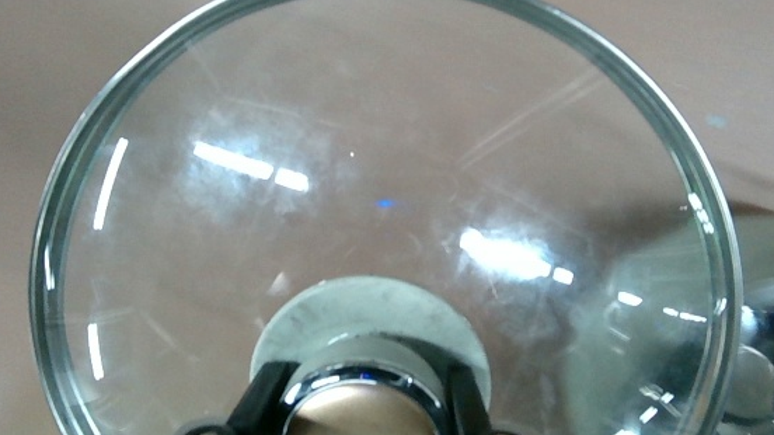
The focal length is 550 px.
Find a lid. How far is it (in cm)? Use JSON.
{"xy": [491, 211], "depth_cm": 33.3}
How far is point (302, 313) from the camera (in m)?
0.147
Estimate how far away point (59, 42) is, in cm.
45.2
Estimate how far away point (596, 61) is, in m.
0.168
